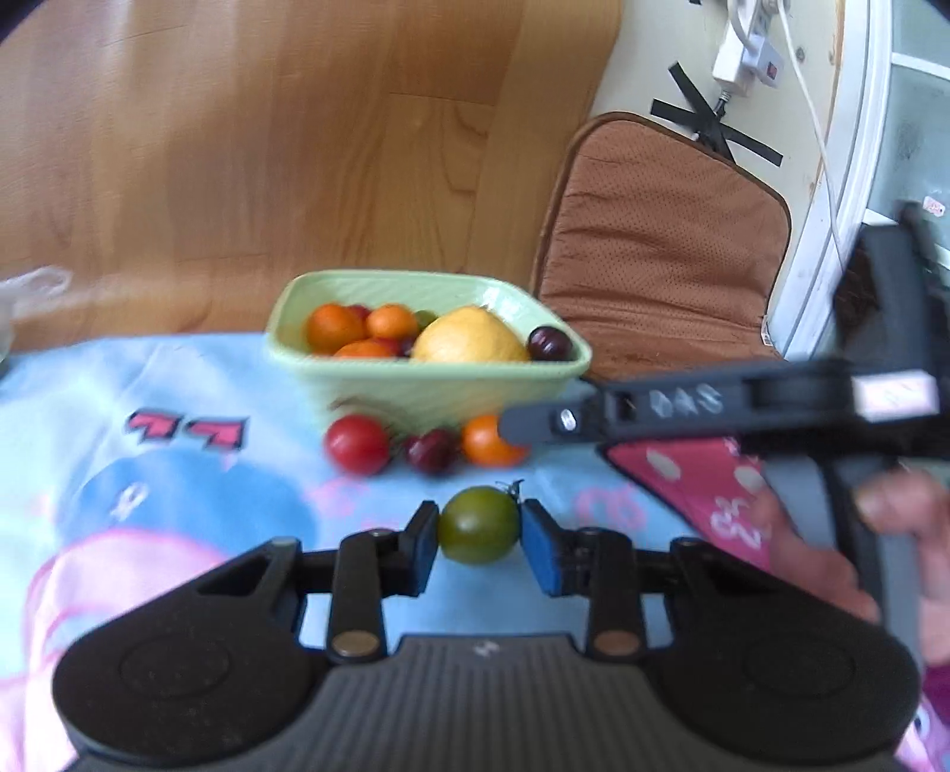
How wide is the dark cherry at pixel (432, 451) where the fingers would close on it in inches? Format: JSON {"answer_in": 0.9}
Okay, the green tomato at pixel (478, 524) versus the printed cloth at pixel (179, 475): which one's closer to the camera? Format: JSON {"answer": "green tomato"}
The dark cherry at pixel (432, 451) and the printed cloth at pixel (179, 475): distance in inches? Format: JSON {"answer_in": 4.9}
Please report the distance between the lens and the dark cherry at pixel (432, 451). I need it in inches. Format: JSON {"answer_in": 7.7}
